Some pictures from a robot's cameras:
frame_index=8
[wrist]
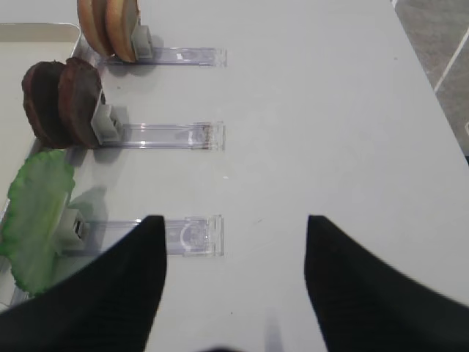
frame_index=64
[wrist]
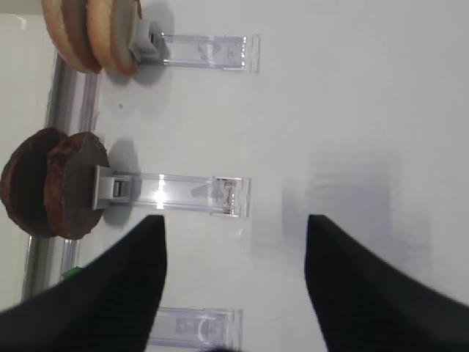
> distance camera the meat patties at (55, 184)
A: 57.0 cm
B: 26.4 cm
B
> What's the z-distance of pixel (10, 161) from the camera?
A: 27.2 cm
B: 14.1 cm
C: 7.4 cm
A
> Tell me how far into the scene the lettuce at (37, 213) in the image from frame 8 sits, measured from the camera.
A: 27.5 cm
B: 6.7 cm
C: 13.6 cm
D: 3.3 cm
A
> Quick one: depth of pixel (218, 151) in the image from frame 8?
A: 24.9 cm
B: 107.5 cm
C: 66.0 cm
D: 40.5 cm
D
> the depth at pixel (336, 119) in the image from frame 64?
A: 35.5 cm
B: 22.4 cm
A
